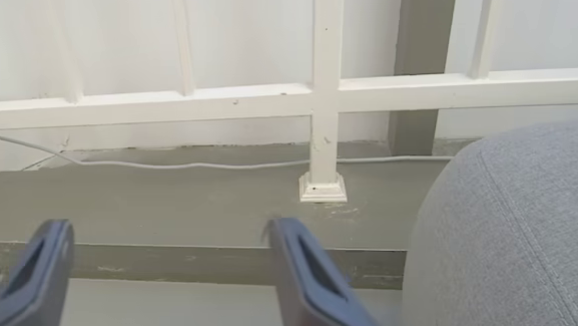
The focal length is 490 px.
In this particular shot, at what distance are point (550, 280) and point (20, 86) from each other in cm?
98.7

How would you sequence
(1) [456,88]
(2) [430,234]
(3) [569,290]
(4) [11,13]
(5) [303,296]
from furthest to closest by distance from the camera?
(4) [11,13] > (1) [456,88] > (2) [430,234] > (3) [569,290] > (5) [303,296]

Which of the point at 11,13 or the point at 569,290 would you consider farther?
the point at 11,13

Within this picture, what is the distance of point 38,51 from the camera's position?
0.930 m

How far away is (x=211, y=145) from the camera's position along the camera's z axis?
104.5 centimetres

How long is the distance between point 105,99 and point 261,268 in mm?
358

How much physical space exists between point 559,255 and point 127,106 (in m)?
0.585

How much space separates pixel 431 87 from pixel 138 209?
1.550 feet

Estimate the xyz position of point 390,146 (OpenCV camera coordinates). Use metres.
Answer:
(0.181, -0.027, 1.001)

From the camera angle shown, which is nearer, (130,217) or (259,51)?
(130,217)

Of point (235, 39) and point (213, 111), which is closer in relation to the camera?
point (213, 111)

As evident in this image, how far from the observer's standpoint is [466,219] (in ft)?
1.378

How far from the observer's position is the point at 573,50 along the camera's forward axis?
951 mm

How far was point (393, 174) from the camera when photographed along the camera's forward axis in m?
0.888

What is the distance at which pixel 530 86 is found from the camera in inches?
29.20

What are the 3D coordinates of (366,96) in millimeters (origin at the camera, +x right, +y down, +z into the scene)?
(102, -91, 745)

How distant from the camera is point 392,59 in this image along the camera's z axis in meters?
0.987

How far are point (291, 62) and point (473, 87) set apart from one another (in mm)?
338

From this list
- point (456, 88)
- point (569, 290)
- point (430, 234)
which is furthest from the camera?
point (456, 88)

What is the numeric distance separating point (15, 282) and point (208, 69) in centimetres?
91.3

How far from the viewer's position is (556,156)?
41.5 cm

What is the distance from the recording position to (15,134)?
929 millimetres

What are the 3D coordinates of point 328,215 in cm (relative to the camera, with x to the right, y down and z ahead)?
(5.6, 8.1, 78.4)
